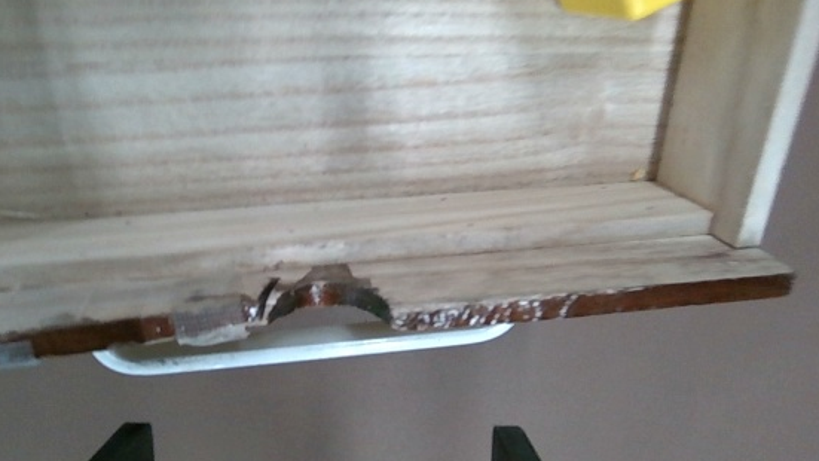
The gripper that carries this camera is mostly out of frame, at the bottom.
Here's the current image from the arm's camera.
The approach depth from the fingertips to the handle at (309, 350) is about 6 cm.
